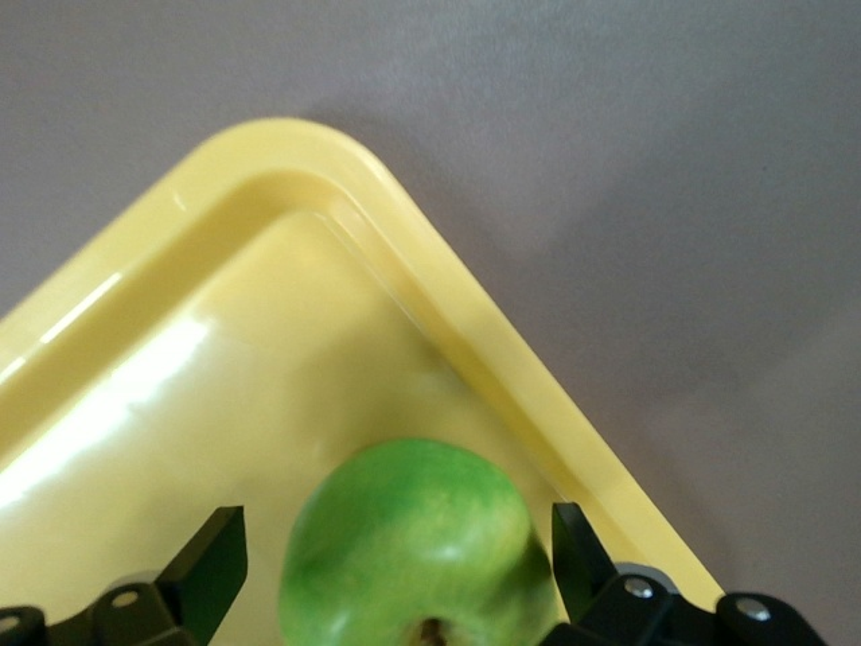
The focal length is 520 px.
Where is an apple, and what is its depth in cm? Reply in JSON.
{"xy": [419, 545], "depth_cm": 12.8}
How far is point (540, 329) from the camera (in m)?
0.188
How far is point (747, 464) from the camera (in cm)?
20.8
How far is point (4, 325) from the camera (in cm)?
14.2
